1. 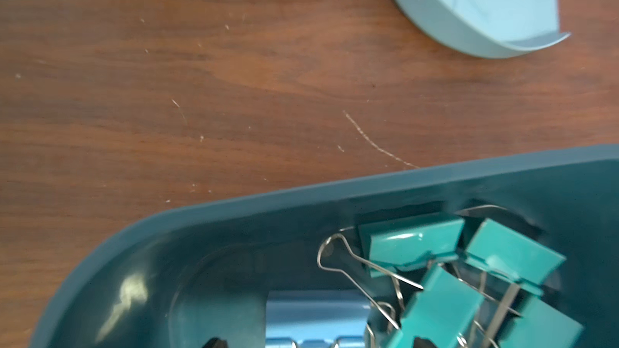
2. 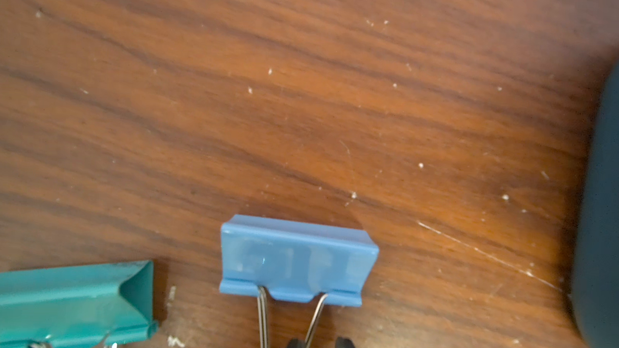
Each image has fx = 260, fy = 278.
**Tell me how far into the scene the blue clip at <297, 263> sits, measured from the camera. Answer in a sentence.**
The blue clip at <297, 263> has a depth from the camera of 9.2 centimetres.

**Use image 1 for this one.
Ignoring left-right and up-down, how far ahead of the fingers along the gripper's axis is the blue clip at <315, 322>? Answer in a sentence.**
Projected onto the approach axis, the distance from the fingertips to the blue clip at <315, 322> comes to 2.4 centimetres.

